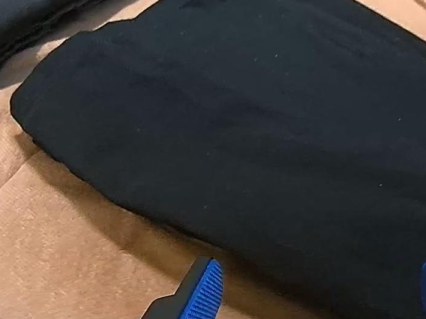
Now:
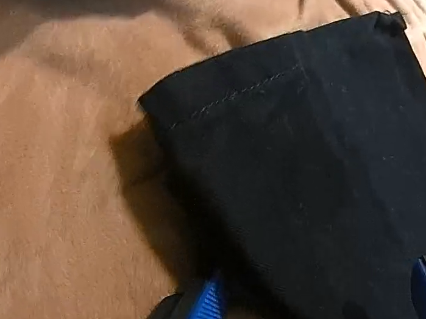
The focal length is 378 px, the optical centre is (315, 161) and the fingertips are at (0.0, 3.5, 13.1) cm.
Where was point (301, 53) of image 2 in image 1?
[115, 32]
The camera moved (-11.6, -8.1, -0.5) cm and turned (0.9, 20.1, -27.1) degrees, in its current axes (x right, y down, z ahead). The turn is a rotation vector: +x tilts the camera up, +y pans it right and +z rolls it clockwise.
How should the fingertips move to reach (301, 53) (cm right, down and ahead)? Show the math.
In image 1: (115, 32)
Lens distortion: too large to triangulate
Depth by eye ≈ 14.7 cm
Right of the camera = (x − centre x) × depth / focal length = (301 − 315) × 14.7 / 378 = -0.5 cm
Down from the camera = (y − centre y) × depth / focal length = (53 − 161) × 14.7 / 378 = -4.2 cm
Offset = (right, down, depth) − fingertips = (-0.5, -4.2, 14.7) − (0.0, 3.5, 13.1) = (-0.5, -7.7, 1.6) cm
Between the fingers? no
